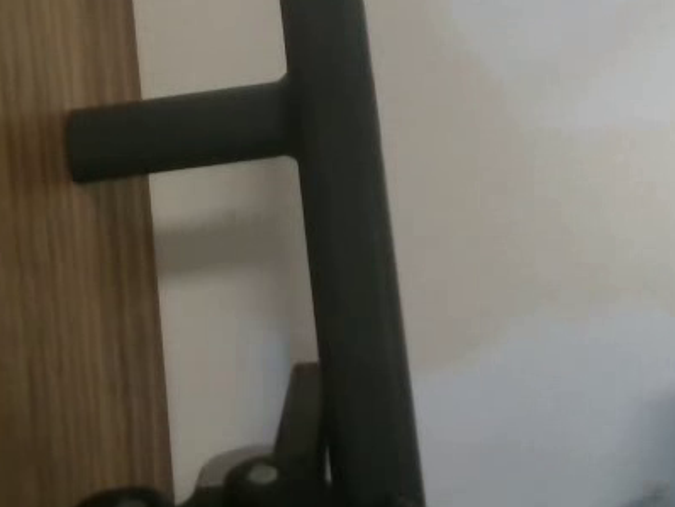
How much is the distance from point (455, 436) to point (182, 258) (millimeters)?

78

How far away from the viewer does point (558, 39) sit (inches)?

10

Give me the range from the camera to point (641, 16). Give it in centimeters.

25

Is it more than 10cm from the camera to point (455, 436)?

yes

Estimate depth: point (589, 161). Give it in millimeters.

244

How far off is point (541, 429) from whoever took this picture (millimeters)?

237

